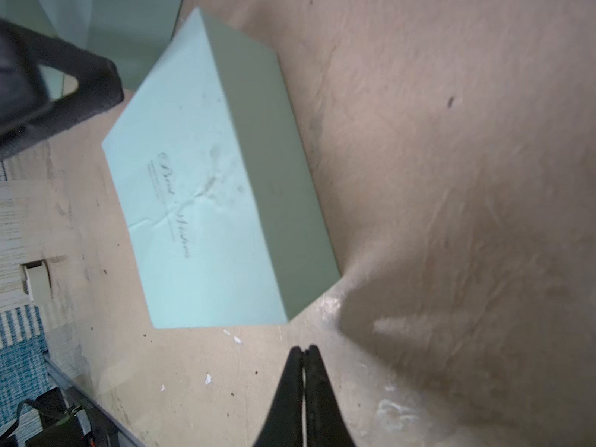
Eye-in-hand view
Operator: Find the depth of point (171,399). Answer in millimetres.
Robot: 214mm
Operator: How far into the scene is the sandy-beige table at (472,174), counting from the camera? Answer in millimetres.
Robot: 72mm
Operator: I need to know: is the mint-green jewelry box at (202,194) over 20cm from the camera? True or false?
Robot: false
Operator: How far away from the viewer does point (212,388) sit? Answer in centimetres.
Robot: 17.4cm
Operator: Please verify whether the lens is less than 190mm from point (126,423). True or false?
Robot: false
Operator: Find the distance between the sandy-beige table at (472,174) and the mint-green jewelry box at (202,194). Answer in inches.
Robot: 3.5in
